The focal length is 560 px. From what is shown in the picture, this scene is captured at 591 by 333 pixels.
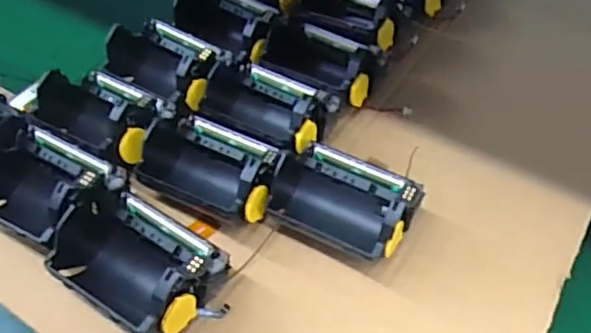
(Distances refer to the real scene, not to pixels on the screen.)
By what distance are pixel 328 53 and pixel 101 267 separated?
0.202 meters

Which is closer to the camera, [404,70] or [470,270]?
[470,270]

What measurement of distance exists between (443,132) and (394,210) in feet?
0.403

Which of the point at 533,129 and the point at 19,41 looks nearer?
the point at 533,129

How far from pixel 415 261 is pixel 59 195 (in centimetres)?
18.1

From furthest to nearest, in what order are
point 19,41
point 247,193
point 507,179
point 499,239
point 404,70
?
point 19,41 → point 404,70 → point 507,179 → point 499,239 → point 247,193

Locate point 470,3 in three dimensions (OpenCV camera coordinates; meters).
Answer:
(0.137, -0.127, 0.440)

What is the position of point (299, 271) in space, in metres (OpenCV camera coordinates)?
(0.002, 0.055, 0.292)

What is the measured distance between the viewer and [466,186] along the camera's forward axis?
336 mm

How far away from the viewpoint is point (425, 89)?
391 millimetres

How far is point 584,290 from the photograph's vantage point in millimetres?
350

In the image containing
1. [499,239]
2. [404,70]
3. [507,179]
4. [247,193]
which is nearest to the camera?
[247,193]

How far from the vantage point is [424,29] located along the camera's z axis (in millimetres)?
420

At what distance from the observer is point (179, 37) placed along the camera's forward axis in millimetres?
367

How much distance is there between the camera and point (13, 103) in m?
0.397

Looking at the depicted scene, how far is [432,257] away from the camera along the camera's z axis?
30.1cm

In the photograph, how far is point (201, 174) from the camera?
321 mm

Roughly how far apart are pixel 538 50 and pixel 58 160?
342 millimetres

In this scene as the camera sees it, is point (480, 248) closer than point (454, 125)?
Yes

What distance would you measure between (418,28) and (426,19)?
0.49 inches

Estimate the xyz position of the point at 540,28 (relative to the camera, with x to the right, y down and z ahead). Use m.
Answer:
(0.189, -0.107, 0.434)

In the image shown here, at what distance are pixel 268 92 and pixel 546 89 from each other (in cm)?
20.1

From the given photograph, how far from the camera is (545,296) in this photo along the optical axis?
292mm
